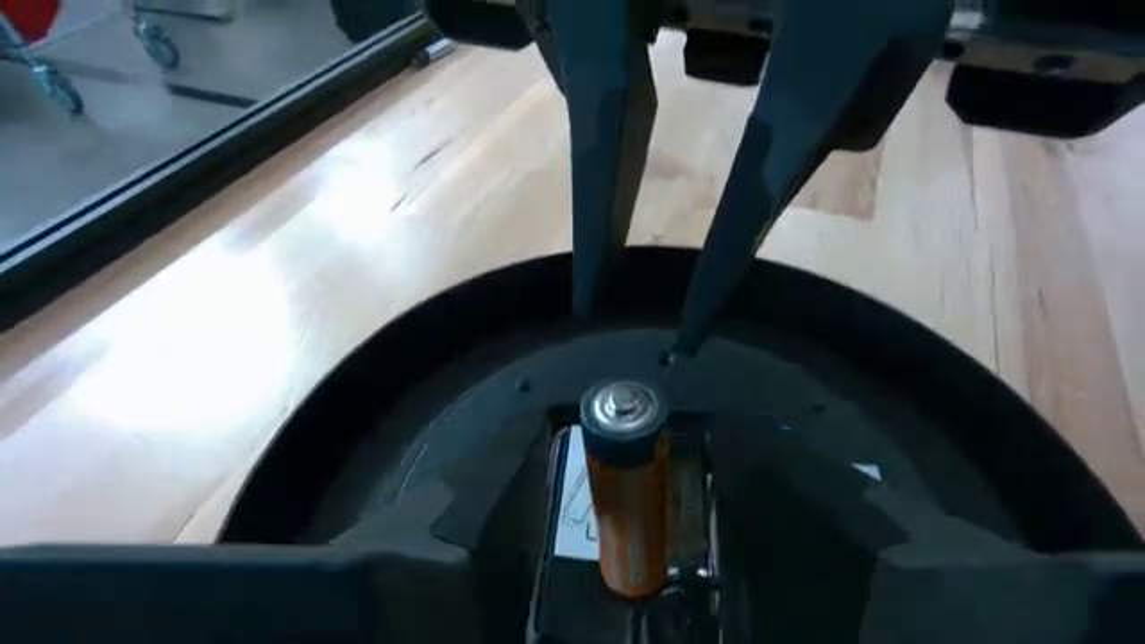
Q1. Depth of the battery at <621, 403> from the viewer, in cm?
A1. approximately 9.4 cm

Q2. Teleop here, how wide is the battery at <621, 403> so I can set the jaws, in cm?
A2. approximately 1.4 cm

